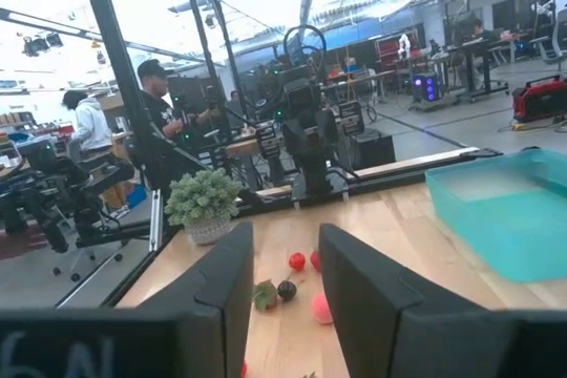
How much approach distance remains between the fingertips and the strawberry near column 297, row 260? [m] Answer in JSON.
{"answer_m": 0.339}
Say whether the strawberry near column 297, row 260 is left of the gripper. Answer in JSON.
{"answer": false}
